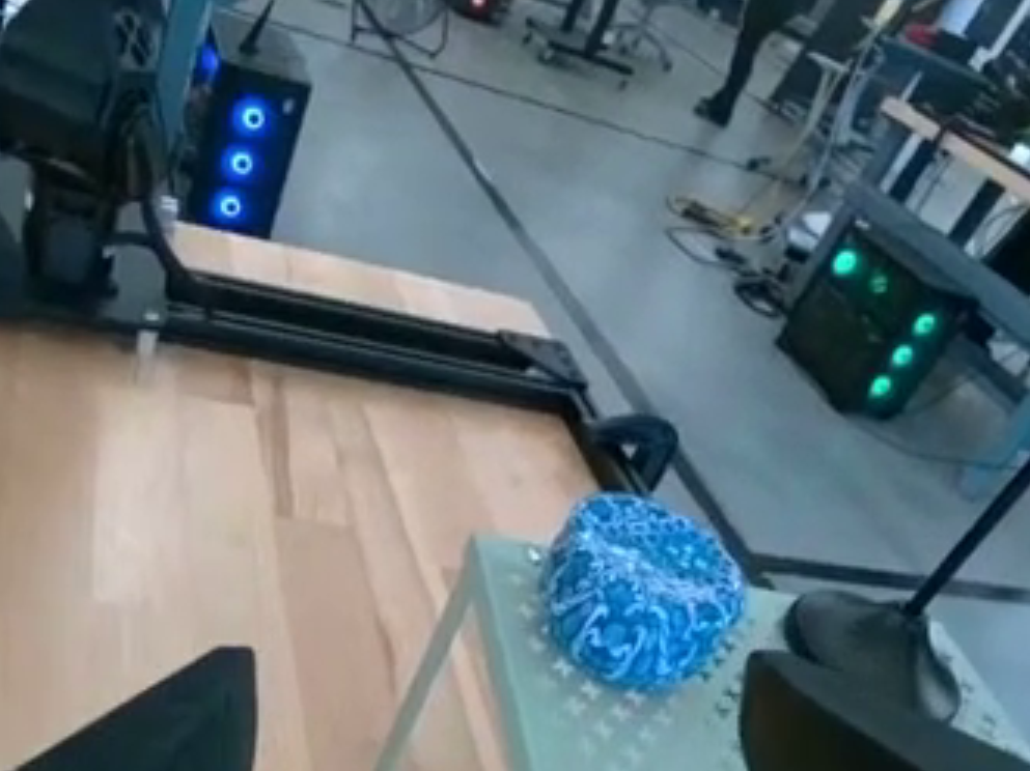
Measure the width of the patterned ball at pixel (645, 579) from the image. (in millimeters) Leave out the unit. 58
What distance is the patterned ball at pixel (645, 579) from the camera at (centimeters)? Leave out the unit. 30.2
